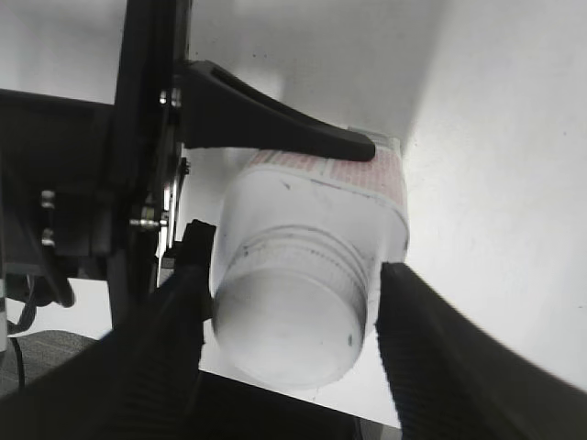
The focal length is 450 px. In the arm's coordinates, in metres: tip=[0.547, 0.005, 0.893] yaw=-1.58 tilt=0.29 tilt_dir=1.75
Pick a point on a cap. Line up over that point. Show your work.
Cap: pixel (289, 321)
Going straight down, the gripper lands at: (291, 297)
Gap right in the picture ≈ 0.004 m
Gap up in the picture ≈ 0.006 m, after correcting for the viewing angle (in raw pixels, the point is below the landing spot)
Picture right, in the arm's axes = (cos(yaw), sin(yaw)) = (cos(-1.58), sin(-1.58)) = (-0.009, -1.000)
Picture up, in the arm's axes = (-sin(yaw), cos(yaw)) = (1.000, -0.009)
Move = gap right × picture right + gap up × picture up = 0.004 × (-0.009, -1.000) + 0.006 × (1.000, -0.009) = (0.006, -0.004) m
Target = tip + move = (0.547, 0.005) + (0.006, -0.004) = (0.553, 0.001) m
Length of the move = √(0.006² + (-0.004)²) = 0.007 m
Lined up already (within 0.02 m)? 0.007 < 0.02, so yes
